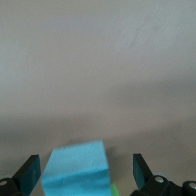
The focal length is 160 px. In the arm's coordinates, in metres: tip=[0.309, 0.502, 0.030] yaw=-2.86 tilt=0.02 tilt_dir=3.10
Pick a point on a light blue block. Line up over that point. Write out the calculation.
Light blue block: at (76, 167)
Where the gripper would land: (87, 156)
Offset right in the picture ≈ -0.009 m
Offset up in the picture ≈ 0.003 m
Picture right, in the arm's axes = (cos(yaw), sin(yaw)) = (cos(-2.86), sin(-2.86)) = (-0.961, -0.278)
Picture up, in the arm's axes = (-sin(yaw), cos(yaw)) = (0.278, -0.961)
Move = offset right × picture right + offset up × picture up = -0.009 × (-0.961, -0.278) + 0.003 × (0.278, -0.961) = (0.009, 0.000) m
Goal = tip + move = (0.309, 0.502) + (0.009, 0.000) = (0.318, 0.502) m
Distance to move = √(0.009² + 0.000²) = 0.009 m
Already lined up (within 0.02 m)? 0.009 < 0.02, so yes
